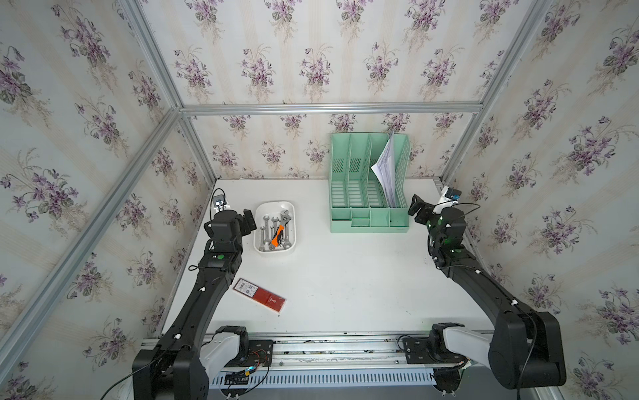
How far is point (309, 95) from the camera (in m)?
0.961
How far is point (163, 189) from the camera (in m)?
0.899
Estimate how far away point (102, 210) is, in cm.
61.4
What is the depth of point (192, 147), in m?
1.076
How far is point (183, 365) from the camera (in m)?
0.379
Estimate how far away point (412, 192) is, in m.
1.188
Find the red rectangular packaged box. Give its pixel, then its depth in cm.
(275, 302), 83.2 cm
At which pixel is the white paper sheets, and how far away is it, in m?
(383, 166), 0.909 m
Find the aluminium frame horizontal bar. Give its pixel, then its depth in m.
(225, 106), 0.974 m
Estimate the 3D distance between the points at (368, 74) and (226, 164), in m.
0.763
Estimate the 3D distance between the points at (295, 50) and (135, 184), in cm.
66.3
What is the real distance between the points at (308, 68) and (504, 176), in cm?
82.4
